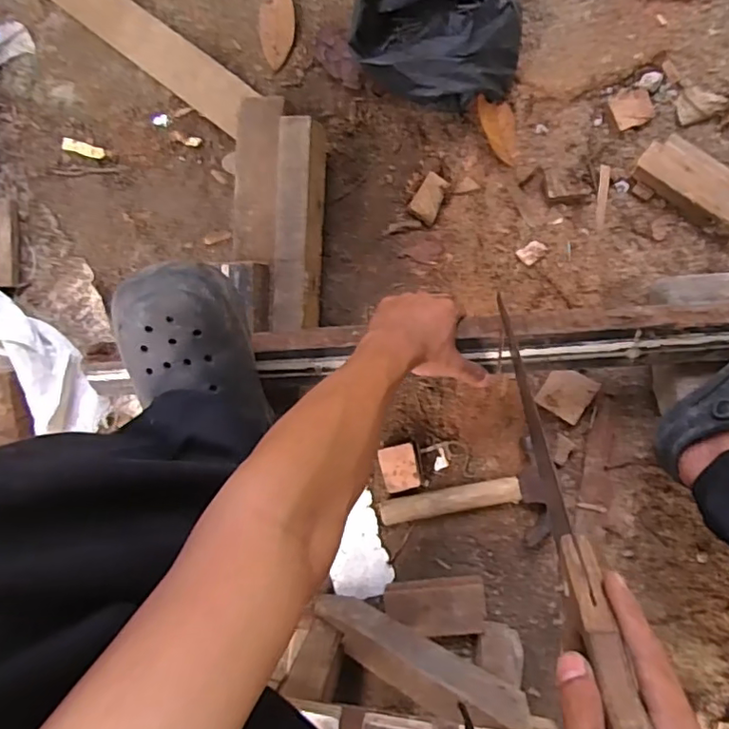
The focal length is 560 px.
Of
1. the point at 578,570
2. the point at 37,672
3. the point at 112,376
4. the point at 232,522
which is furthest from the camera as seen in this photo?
the point at 112,376

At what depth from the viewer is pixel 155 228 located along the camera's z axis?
2.404 ft

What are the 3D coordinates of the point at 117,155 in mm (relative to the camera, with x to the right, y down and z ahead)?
(-316, -270, 735)

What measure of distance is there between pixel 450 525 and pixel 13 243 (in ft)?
2.131

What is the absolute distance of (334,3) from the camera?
0.706 m

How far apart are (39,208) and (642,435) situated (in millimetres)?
810

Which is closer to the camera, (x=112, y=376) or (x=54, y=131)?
(x=112, y=376)

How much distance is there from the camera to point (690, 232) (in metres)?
0.668

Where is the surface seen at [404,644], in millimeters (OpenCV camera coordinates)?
(43, 291, 595)

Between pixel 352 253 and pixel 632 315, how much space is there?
1.118ft

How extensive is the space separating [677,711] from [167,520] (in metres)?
0.286

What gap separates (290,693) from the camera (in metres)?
0.529

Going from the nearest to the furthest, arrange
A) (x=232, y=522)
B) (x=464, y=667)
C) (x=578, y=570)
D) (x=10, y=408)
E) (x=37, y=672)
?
(x=37, y=672) → (x=232, y=522) → (x=578, y=570) → (x=464, y=667) → (x=10, y=408)

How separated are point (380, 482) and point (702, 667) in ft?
1.460

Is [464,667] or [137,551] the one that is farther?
[464,667]

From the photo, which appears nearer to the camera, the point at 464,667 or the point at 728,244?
the point at 464,667

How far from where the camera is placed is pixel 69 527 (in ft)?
0.937

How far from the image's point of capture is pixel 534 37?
679 millimetres

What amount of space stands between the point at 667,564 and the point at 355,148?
2.115ft

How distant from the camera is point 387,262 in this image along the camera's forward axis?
0.704m

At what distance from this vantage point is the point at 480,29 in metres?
0.645

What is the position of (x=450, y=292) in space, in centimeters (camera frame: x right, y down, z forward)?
(11.0, -9.2, 69.9)

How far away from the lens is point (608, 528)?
0.678 m
